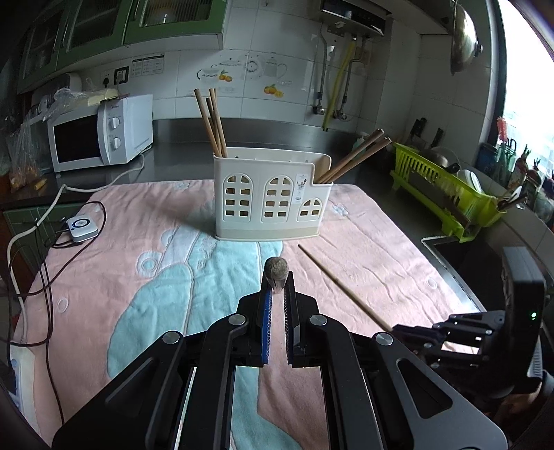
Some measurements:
Query: Compare the spot at pixel (439,350) with the spot at pixel (430,240): which one is closer to the camera?
A: the spot at pixel (430,240)
B: the spot at pixel (439,350)
Result: B
Query: How far back from the lens is the spot at pixel (256,155)?
A: 18.3 centimetres
B: 34.3 centimetres
Result: B
Query: The spot at pixel (332,196) — depth?
A: 56.2 centimetres
B: 28.1 centimetres
C: 39.7 centimetres
Result: A
